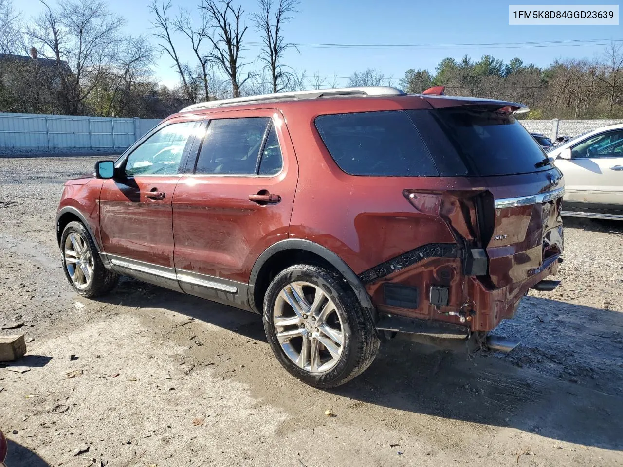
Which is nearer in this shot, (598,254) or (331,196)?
(331,196)

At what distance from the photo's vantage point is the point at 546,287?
3.31 metres

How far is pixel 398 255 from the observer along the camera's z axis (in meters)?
2.76

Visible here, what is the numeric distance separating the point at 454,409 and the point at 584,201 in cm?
656

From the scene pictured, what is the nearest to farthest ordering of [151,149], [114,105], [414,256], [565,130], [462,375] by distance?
[414,256]
[462,375]
[151,149]
[565,130]
[114,105]

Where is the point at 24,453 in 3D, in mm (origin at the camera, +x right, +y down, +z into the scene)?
(-1601, 1224, 2625)

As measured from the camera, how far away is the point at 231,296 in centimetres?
369

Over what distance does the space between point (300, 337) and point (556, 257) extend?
6.31 feet

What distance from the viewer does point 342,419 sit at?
2930mm

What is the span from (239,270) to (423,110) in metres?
1.76

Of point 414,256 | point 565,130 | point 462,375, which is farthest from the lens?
point 565,130

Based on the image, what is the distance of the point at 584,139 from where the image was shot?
812cm

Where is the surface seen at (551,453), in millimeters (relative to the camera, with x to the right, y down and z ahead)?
(1318, 1208, 2586)

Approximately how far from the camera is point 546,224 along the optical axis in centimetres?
310

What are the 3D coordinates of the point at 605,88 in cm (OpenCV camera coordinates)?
(2091, -1029, 3350)

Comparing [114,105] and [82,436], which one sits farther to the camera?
[114,105]

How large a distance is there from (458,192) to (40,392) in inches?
120

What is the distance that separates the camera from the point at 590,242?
7.38 meters

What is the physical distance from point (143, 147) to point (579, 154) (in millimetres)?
7343

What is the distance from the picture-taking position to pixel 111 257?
4.72 metres

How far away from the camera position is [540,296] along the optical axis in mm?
5000

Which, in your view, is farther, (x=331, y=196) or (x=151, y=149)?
(x=151, y=149)

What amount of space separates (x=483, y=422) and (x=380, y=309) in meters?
0.93
